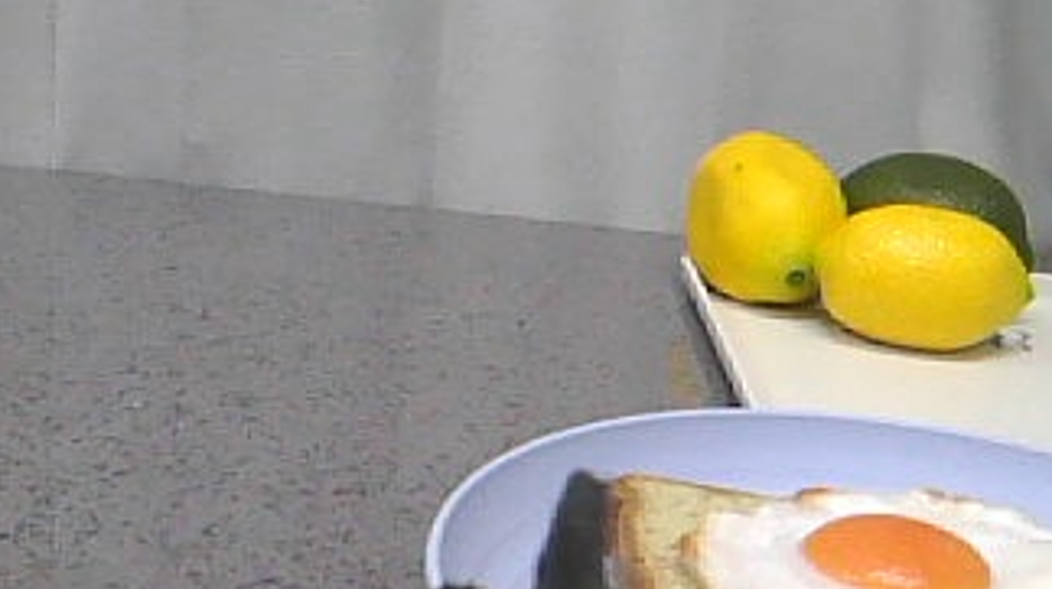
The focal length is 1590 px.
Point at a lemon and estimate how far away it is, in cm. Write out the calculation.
Location: (760, 203)
Edges: (733, 293), (789, 137)
Apparent size = √((789 − 733)² + (293 − 137)²) = 166 px
True size ≈ 7.1 cm
Depth = focal length × true size ÷ apparent size = 1590 × 7.1 ÷ 166 = 68.0 cm
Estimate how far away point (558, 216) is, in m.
0.797
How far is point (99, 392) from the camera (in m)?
0.502
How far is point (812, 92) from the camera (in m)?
0.778
